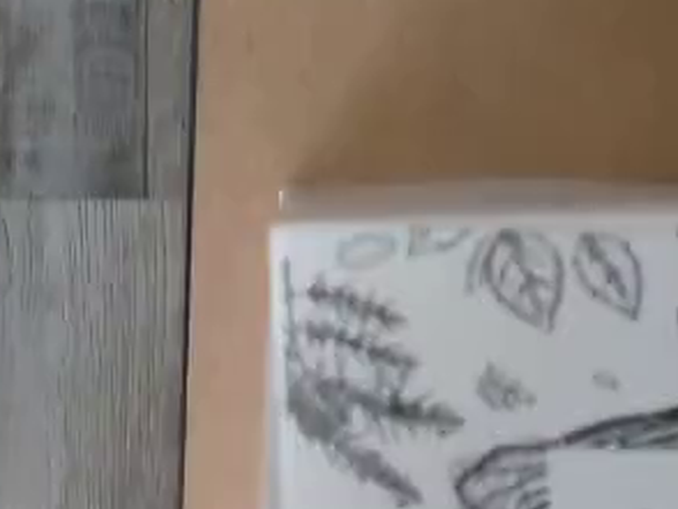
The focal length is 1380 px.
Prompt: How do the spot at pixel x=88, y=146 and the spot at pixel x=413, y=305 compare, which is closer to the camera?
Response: the spot at pixel x=413, y=305

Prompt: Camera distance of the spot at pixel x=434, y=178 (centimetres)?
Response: 31.2 centimeters

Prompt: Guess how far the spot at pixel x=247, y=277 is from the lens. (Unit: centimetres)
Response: 31.0 centimeters

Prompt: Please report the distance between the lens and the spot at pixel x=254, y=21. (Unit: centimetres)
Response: 30.8 centimeters

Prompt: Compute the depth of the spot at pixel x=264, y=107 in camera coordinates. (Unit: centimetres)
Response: 30.9 centimeters

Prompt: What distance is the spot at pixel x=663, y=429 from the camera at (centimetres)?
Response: 12.9 centimeters

